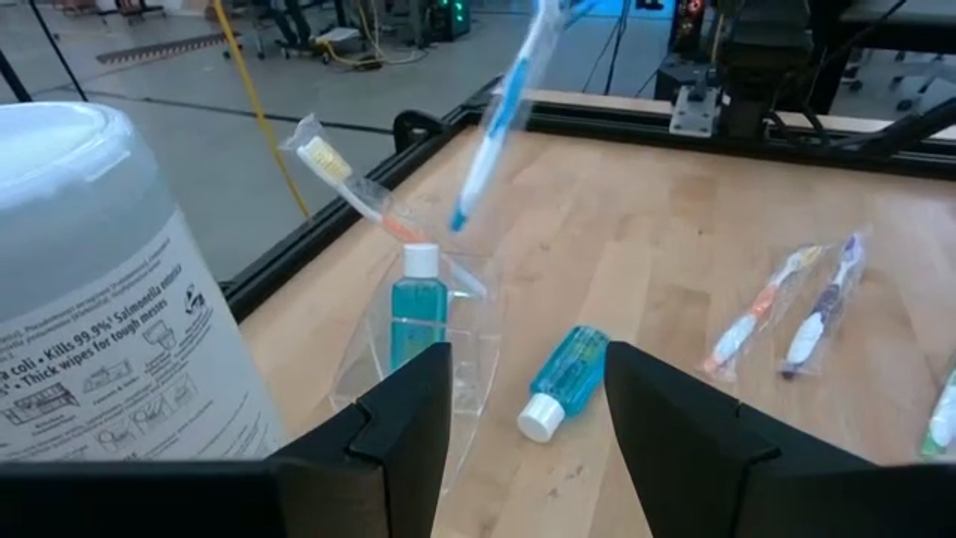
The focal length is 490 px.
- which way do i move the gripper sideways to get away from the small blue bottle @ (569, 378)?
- left
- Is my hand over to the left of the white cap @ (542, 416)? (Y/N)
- Y
